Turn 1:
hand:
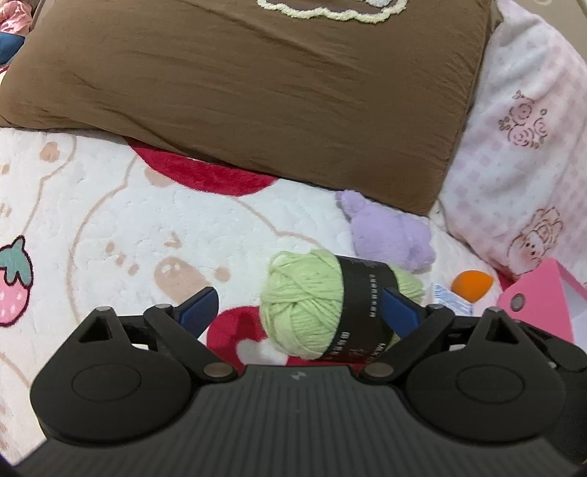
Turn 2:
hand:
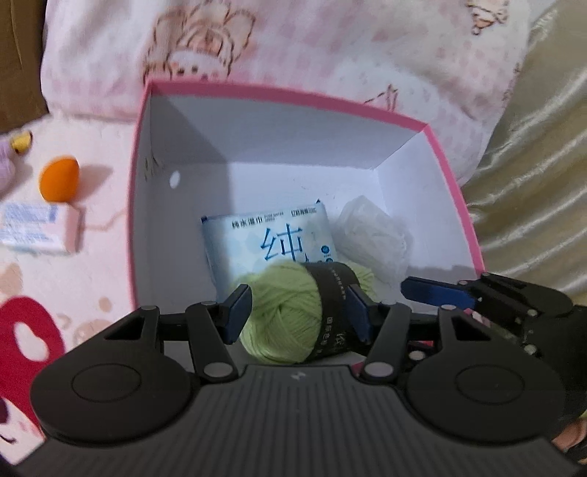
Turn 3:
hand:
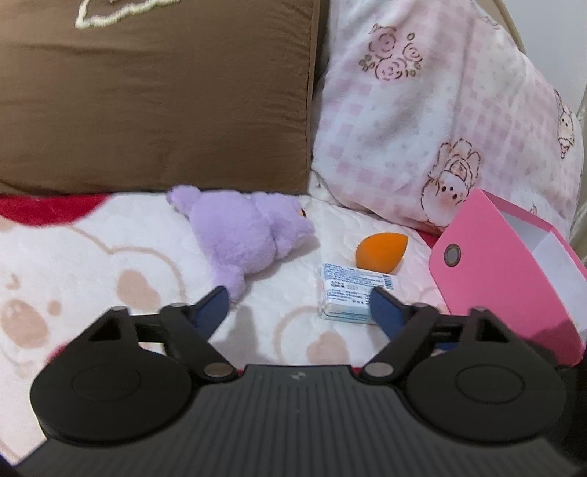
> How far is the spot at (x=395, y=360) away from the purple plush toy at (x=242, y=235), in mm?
Estimated: 149 mm.
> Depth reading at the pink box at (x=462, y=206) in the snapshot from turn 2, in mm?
Depth: 250 mm.
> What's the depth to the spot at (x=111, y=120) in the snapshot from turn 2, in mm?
Looks like 233 mm.
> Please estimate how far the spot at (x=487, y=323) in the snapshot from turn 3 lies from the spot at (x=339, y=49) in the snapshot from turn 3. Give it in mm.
Around 331 mm.
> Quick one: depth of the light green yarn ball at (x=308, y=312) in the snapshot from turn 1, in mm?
Around 156 mm.
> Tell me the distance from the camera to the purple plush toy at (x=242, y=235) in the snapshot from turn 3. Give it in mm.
Looks like 194 mm.
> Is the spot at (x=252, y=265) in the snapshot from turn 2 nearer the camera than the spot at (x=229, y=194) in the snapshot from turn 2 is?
Yes.
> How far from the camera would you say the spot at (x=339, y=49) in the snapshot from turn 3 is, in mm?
Approximately 286 mm.
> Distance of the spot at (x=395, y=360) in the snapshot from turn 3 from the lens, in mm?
Somewhere near 64 mm.
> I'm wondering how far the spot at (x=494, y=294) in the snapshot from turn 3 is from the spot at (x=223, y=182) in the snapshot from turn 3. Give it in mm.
Roughly 286 mm in a straight line.
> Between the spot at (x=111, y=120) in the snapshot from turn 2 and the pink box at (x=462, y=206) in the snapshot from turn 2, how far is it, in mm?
It comes to 389 mm.
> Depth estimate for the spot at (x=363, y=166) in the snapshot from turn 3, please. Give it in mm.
Looks like 302 mm.
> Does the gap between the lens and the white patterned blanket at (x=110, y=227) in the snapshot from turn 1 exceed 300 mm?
No.
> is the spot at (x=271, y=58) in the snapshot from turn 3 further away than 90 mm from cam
Yes.
